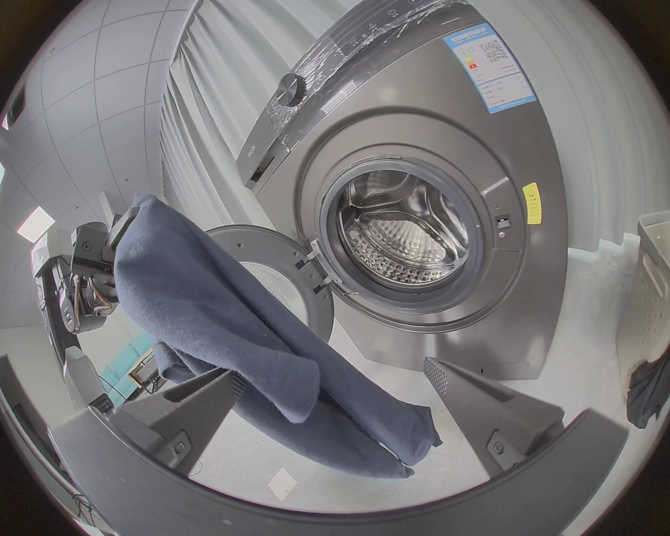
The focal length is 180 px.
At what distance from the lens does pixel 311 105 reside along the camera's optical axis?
9.11 inches

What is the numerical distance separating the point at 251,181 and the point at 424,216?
51.3 cm

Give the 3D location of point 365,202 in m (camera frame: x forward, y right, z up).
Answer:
(0.630, 0.105, 0.235)

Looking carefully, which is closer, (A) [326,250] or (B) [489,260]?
(B) [489,260]

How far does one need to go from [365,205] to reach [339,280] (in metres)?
0.32

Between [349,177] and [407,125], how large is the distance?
125 mm

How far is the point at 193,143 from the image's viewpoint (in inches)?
45.47

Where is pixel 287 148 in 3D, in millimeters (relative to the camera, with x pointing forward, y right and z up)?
(308, -96, 233)

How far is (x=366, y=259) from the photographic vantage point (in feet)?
1.69

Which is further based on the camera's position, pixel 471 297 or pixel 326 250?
pixel 326 250

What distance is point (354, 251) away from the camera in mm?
492

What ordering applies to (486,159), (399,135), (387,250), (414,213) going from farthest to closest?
(387,250), (414,213), (399,135), (486,159)

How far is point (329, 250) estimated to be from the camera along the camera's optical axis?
43.0cm

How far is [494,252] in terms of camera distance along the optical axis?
221mm

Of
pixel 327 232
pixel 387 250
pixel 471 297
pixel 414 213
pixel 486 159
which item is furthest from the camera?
pixel 387 250

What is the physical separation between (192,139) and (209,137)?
0.30m

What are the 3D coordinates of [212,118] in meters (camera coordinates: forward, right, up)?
(0.968, -0.947, 1.146)

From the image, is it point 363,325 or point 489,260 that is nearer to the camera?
point 489,260

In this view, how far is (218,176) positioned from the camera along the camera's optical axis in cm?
121.4

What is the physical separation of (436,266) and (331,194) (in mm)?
451

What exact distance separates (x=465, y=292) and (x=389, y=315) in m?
0.20

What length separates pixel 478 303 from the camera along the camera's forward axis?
10.95 inches

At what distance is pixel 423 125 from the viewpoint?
185mm
